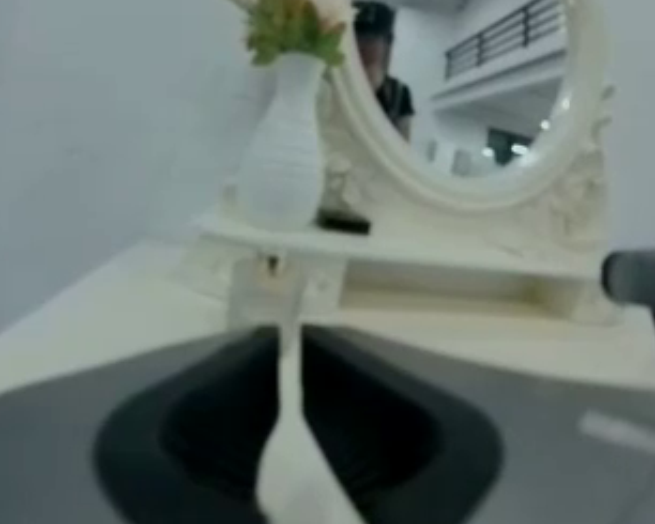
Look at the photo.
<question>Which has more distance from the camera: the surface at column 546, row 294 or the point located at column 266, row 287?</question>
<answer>surface at column 546, row 294</answer>
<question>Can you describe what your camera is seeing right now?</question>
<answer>I see a pale dressing table with an ornate oval mirror and a white vase of flowers, with parts of a gripper in the foreground and a person reflected in the mirror.</answer>
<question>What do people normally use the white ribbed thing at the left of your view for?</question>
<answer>Holding flowers</answer>
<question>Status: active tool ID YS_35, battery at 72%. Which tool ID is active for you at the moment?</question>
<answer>YS_35</answer>
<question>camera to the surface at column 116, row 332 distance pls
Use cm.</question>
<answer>26.7</answer>
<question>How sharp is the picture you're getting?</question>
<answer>Rather blurry and soft</answer>
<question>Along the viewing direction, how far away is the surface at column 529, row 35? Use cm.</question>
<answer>44.4</answer>
